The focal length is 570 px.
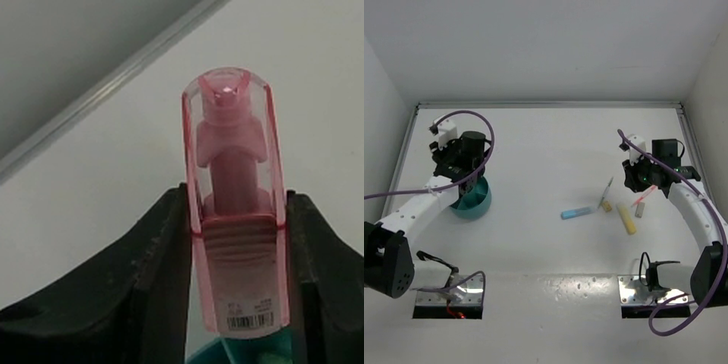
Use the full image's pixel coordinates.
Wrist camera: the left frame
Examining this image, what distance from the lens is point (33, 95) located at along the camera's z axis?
0.52 metres

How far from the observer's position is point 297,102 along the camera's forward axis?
39.1 centimetres

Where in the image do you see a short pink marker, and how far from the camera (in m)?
[229, 127], 0.135 m

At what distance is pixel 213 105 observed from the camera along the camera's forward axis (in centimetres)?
13.5

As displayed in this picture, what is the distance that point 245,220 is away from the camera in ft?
0.45

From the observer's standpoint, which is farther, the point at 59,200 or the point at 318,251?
the point at 59,200

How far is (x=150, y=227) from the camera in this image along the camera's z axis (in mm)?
120

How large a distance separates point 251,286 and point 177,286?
34mm

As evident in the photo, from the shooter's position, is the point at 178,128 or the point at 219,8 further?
the point at 219,8

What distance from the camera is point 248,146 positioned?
13.6 cm

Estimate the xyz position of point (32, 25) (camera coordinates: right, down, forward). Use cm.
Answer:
(-11.8, -12.5, 46.6)

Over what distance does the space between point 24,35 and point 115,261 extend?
1.330 ft

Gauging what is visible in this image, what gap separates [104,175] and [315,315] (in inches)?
13.66

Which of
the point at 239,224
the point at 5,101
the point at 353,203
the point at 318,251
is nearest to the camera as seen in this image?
the point at 318,251

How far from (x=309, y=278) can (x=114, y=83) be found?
1.296 ft

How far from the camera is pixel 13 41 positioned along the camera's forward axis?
46.6 centimetres

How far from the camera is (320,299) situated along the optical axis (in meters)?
0.08

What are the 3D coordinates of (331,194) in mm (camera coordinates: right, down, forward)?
(96, 8, 360)
